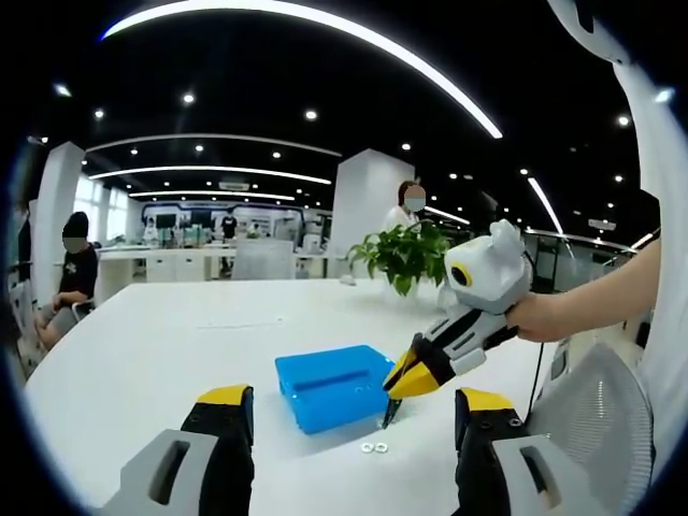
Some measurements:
How far away does the plant located at <404, 252> sit from the point where this was shot? No need to be exact.
75 cm.
From this vantage point, how far off is the washers located at <375, 447>? No need to be exact.
22 cm.
camera-to-surface at <270, 216> minus camera-to-surface at <200, 253>? No need to be exact.
251 cm.
What's the z-distance of the surface at <411, 447> from the camera? No need to be exact.
22 cm.
I'd like the distance from the camera to the surface at <490, 290>. No need to be exact.
18 cm.
